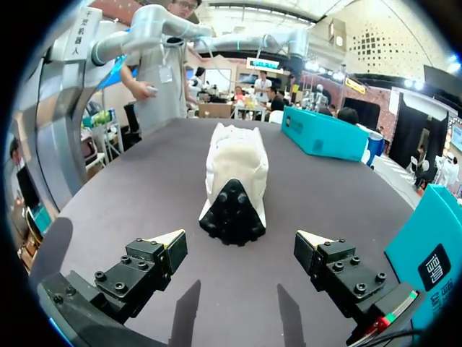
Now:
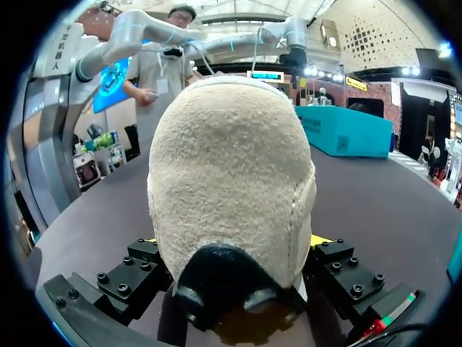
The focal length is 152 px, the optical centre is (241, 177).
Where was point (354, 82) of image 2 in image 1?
[353, 84]
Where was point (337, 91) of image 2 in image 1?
[335, 89]
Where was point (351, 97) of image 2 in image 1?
[349, 97]
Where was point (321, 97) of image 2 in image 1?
[317, 94]
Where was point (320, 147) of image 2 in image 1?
[299, 144]
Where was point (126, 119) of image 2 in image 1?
[124, 98]
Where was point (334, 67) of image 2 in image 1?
[336, 66]
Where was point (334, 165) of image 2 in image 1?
[307, 162]
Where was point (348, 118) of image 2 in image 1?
[326, 127]
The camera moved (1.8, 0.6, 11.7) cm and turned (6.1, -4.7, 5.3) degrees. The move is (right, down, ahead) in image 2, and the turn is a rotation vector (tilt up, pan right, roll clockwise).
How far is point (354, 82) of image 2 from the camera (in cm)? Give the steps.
Match in image 1: (353, 84)
Lens distortion: too large to triangulate
Depth ~ 363.4 cm
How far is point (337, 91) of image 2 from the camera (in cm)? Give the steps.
Match in image 1: (335, 89)
Lens distortion: too large to triangulate
Depth ~ 399.8 cm
